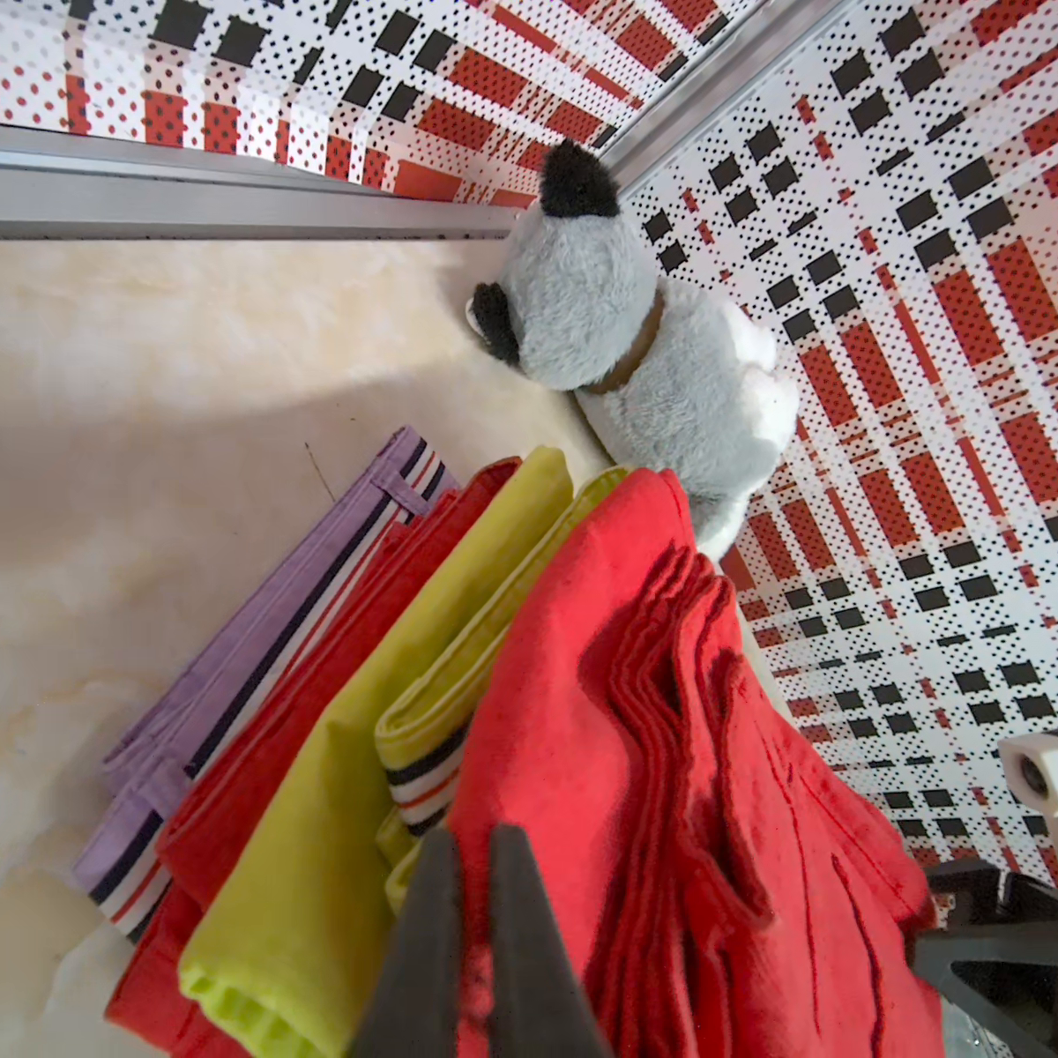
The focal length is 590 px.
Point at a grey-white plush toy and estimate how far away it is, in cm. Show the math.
Pixel: (664, 361)
Edges: (514, 228), (771, 470)
Size in pixels = √((771 - 514)² + (470 - 228)²) = 353 px
True size ≈ 22.7 cm
Distance from the camera = focal length · true size / size in pixels = 590 · 22.7 / 353 = 37.9 cm
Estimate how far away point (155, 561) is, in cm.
21.1
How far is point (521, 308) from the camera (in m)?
0.38
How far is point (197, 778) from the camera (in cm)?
18.4
